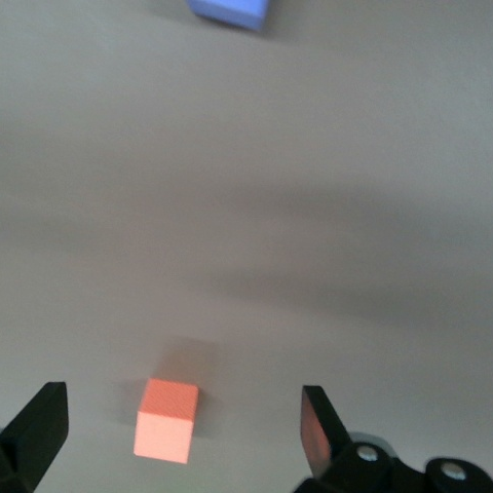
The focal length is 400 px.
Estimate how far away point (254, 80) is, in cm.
35.9
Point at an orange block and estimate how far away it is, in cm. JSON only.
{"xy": [166, 433], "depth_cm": 43.8}
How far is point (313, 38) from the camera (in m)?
0.345
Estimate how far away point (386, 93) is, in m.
0.358
